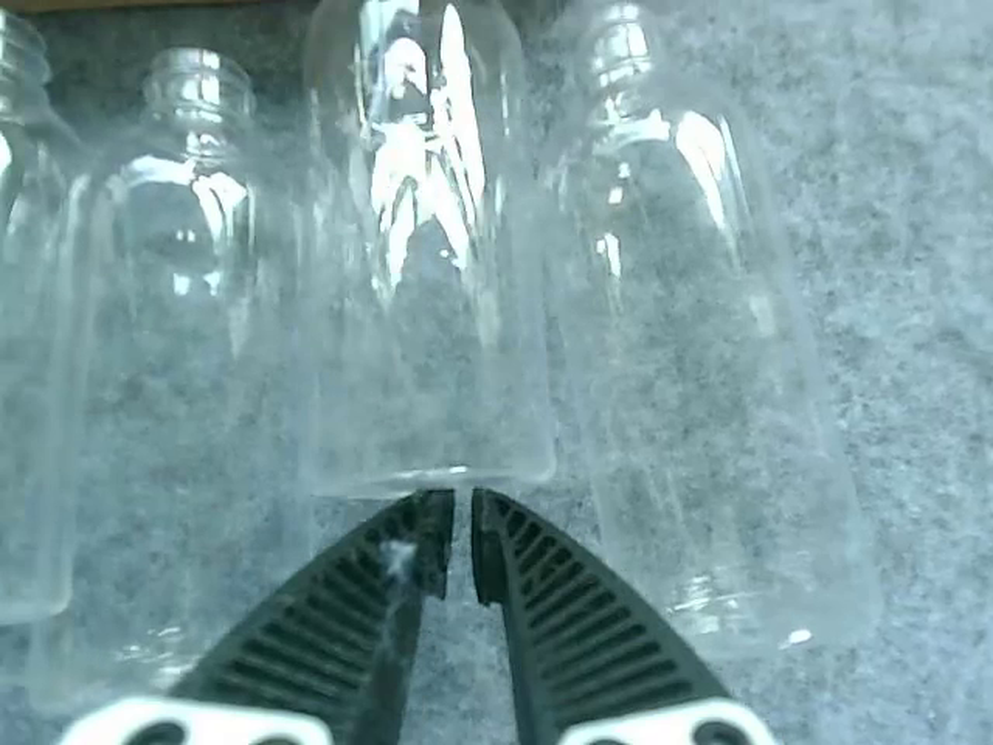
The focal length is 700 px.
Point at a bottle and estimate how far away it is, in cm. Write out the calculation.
Pixel: (725, 495)
Opposite edges: (568, 362), (796, 298)
Span in pixels = √((796 - 568)² + (362 - 298)²) = 237 px
True span ≈ 5.0 cm
Depth = focal length · true span / span in pixels = 700 · 5.0 / 237 = 14.8 cm
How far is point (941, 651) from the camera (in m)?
0.135
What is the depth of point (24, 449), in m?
0.140
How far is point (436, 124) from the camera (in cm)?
14.7
